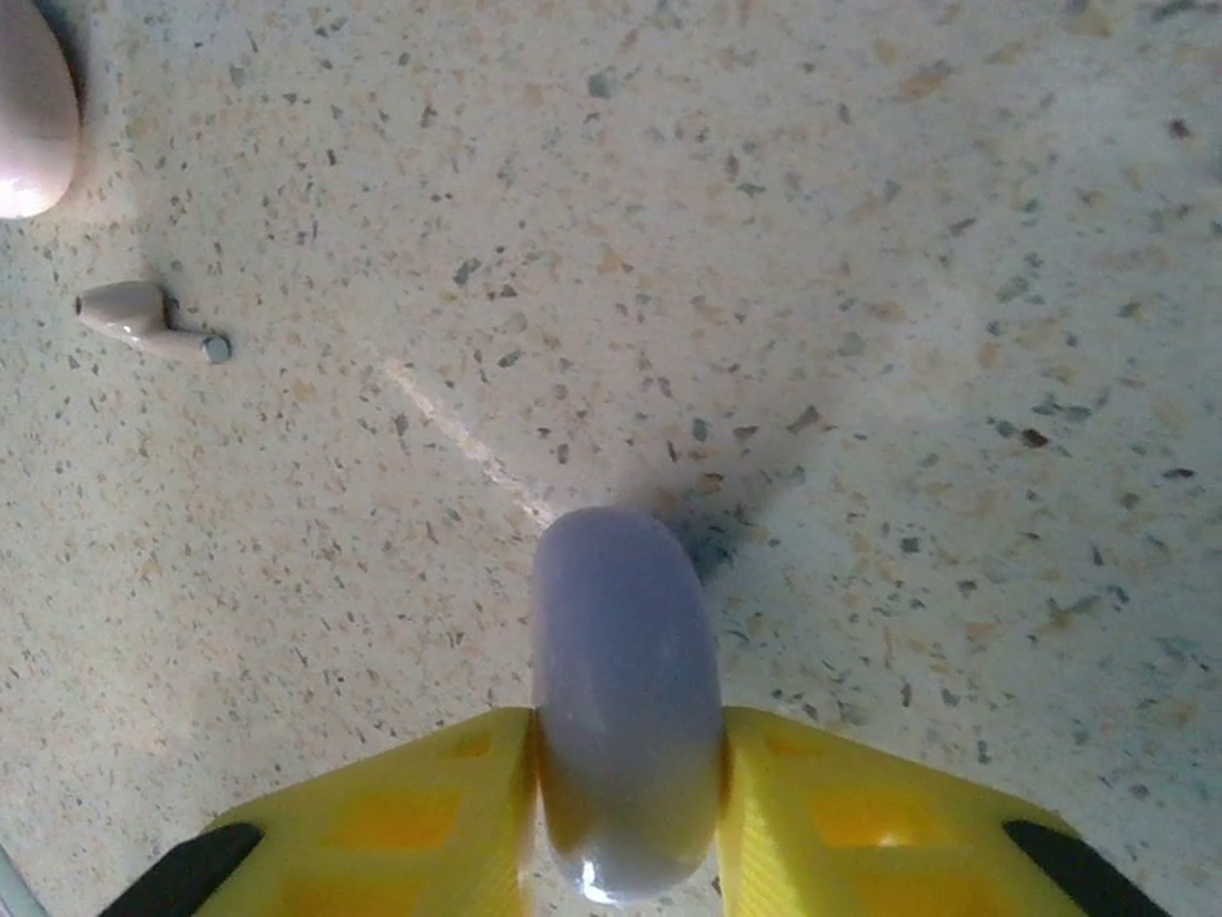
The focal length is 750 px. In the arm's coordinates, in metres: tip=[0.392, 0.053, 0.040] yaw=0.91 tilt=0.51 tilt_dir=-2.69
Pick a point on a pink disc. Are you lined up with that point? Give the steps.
Pink disc: pixel (29, 125)
Going straight down, the gripper lands at: (624, 744)
Error right in the image ≈ -0.142 m
Error up in the image ≈ 0.088 m
Image right, in the arm's axes = (cos(yaw), sin(yaw)) = (cos(0.91), sin(0.91)) = (0.614, 0.790)
Image up, in the arm's axes = (-sin(yaw), cos(yaw)) = (-0.790, 0.614)
Move = error right × image right + error up × image up = -0.142 × (0.614, 0.790) + 0.088 × (-0.790, 0.614) = (-0.157, -0.058) m
Target = tip + move = (0.392, 0.053) + (-0.157, -0.058) = (0.235, -0.005) m
Length of the move = √((-0.157)² + (-0.058)²) = 0.167 m
Lined up (within 0.02 m)? 0.167 ≥ 0.02, so no
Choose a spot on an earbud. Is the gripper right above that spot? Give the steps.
Earbud: pixel (144, 318)
Going straight down, the gripper lands at: (624, 744)
Error right in the image ≈ -0.125 m
Error up in the image ≈ 0.050 m
Image right, in the arm's axes = (cos(yaw), sin(yaw)) = (cos(0.91), sin(0.91)) = (0.614, 0.790)
Image up, in the arm's axes = (-sin(yaw), cos(yaw)) = (-0.790, 0.614)
Move = error right × image right + error up × image up = -0.125 × (0.614, 0.790) + 0.050 × (-0.790, 0.614) = (-0.116, -0.068) m
Target = tip + move = (0.392, 0.053) + (-0.116, -0.068) = (0.276, -0.015) m
Length of the move = √((-0.116)² + (-0.068)²) = 0.134 m
Lined up (within 0.02 m)? 0.134 ≥ 0.02, so no
